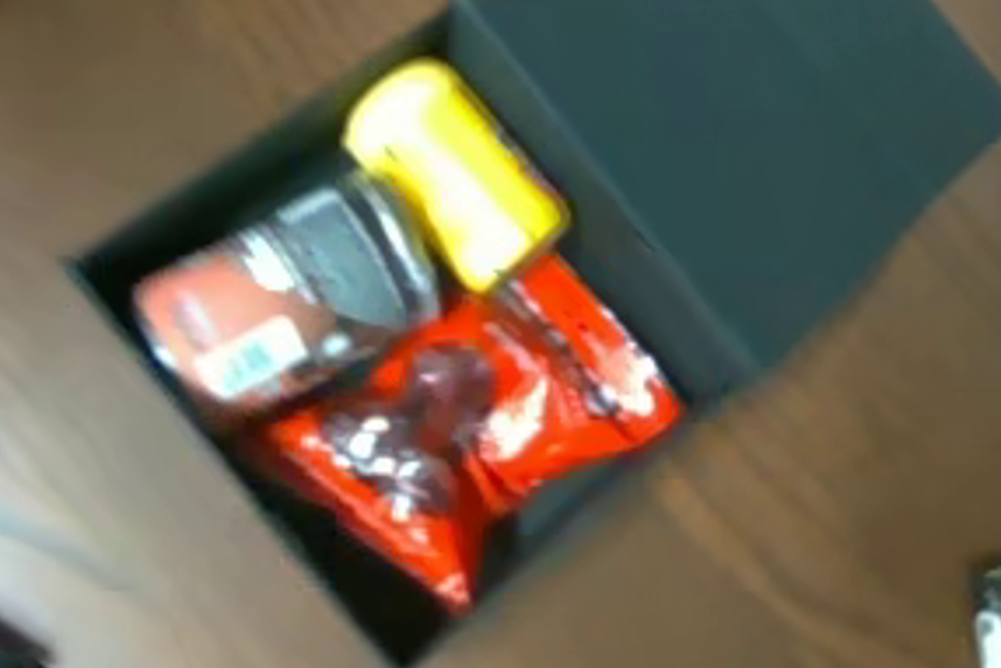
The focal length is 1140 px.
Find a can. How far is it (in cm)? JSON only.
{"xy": [302, 292], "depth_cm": 42.7}
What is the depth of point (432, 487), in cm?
44.8
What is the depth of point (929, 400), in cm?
55.9
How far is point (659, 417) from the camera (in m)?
0.490
